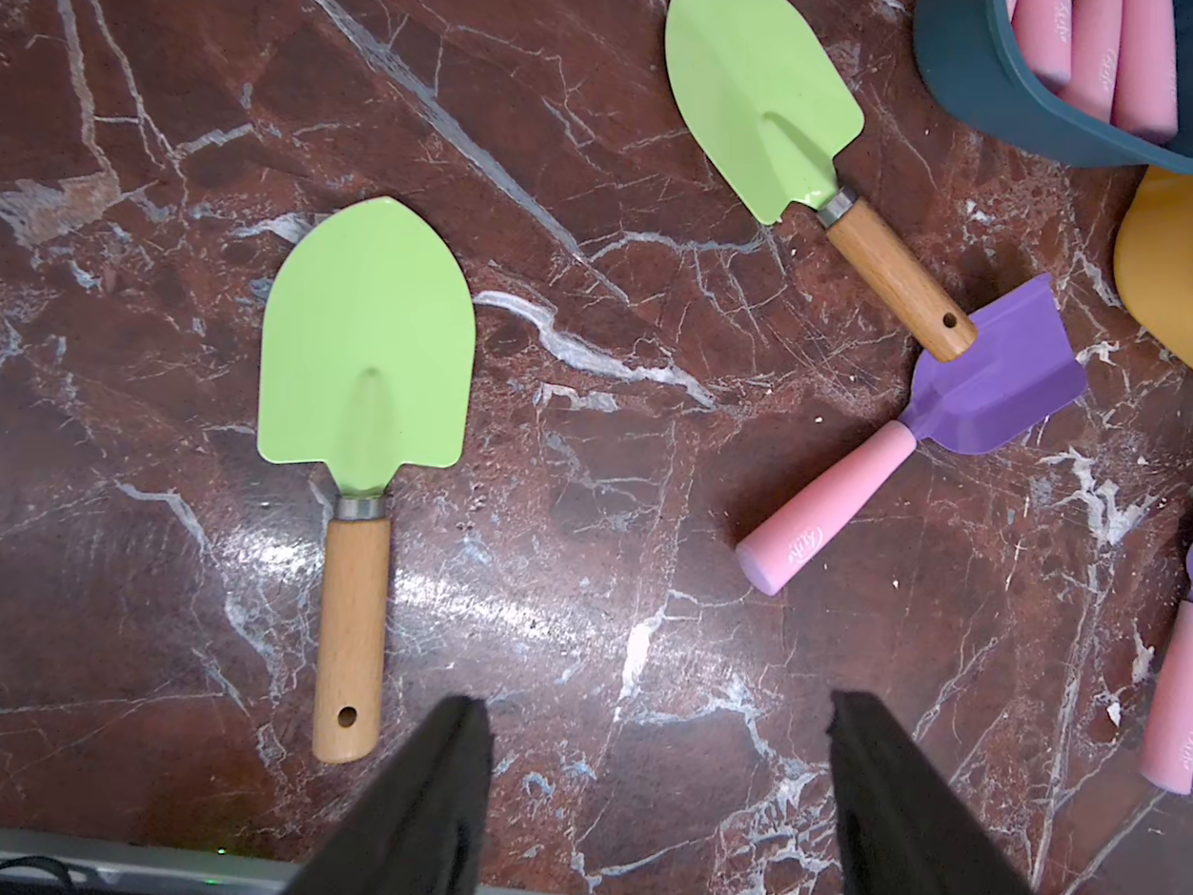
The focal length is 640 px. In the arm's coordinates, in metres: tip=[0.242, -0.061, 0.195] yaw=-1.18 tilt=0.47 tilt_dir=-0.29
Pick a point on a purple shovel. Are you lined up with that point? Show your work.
Purple shovel: at (980, 397)
Going straight down, the gripper lands at: (522, 445)
Error right in the image ≈ 0.231 m
Error up in the image ≈ 0.009 m
Image right, in the arm's axes = (cos(yaw), sin(yaw)) = (cos(-1.18), sin(-1.18)) = (0.381, -0.925)
Image up, in the arm's axes = (-sin(yaw), cos(yaw)) = (0.925, 0.381)
Move = error right * image right + error up * image up = 0.231 * (0.381, -0.925) + 0.009 * (0.925, 0.381) = (0.096, -0.210) m
Goal = tip + move = (0.242, -0.061) + (0.096, -0.210) = (0.338, -0.271) m
Length of the move = sqrt(0.096^2 + (-0.210)^2) = 0.231 m
Lined up (within 0.02 m)? 0.231 >= 0.02, so no
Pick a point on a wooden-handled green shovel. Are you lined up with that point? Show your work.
Wooden-handled green shovel: at (371, 314)
Going straight down, the gripper lands at: (522, 445)
Error right in the image ≈ -0.056 m
Error up in the image ≈ 0.053 m
Image right, in the arm's axes = (cos(yaw), sin(yaw)) = (cos(-1.18), sin(-1.18)) = (0.381, -0.925)
Image up, in the arm's axes = (-sin(yaw), cos(yaw)) = (0.925, 0.381)
Move = error right * image right + error up * image up = -0.056 * (0.381, -0.925) + 0.053 * (0.925, 0.381) = (0.028, 0.072) m
Goal = tip + move = (0.242, -0.061) + (0.028, 0.072) = (0.270, 0.011) m
Length of the move = sqrt(0.028^2 + 0.072^2) = 0.077 m
Lined up (within 0.02 m)? 0.077 >= 0.02, so no
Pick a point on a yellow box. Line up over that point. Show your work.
Yellow box: at (1178, 231)
Going straight down, the gripper lands at: (522, 445)
Error right in the image ≈ 0.310 m
Error up in the image ≈ 0.085 m
Image right, in the arm's axes = (cos(yaw), sin(yaw)) = (cos(-1.18), sin(-1.18)) = (0.381, -0.925)
Image up, in the arm's axes = (-sin(yaw), cos(yaw)) = (0.925, 0.381)
Move = error right * image right + error up * image up = 0.310 * (0.381, -0.925) + 0.085 * (0.925, 0.381) = (0.197, -0.254) m
Goal = tip + move = (0.242, -0.061) + (0.197, -0.254) = (0.439, -0.315) m
Length of the move = sqrt(0.197^2 + (-0.254)^2) = 0.321 m
Lined up already (within 0.02 m)? 0.321 >= 0.02, so no
